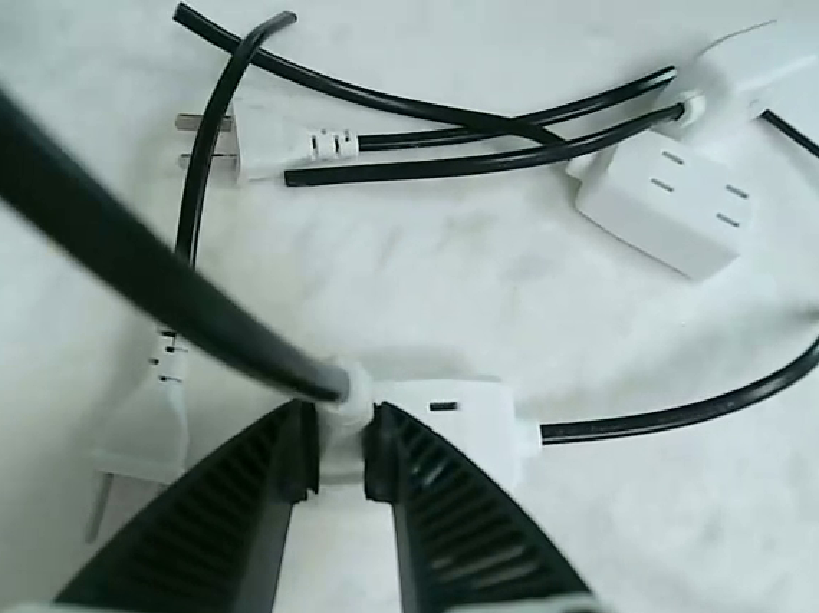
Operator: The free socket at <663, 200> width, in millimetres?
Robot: Maybe 34 mm.
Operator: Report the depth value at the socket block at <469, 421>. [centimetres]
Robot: Close to 16.1 cm.
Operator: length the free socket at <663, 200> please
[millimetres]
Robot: That's around 49 mm.
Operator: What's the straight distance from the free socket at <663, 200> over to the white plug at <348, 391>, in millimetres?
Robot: Around 127 mm.
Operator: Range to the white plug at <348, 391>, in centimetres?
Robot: I'd estimate 12.4 cm.
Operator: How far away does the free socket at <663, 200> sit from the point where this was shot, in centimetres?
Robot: Maybe 19.4 cm.
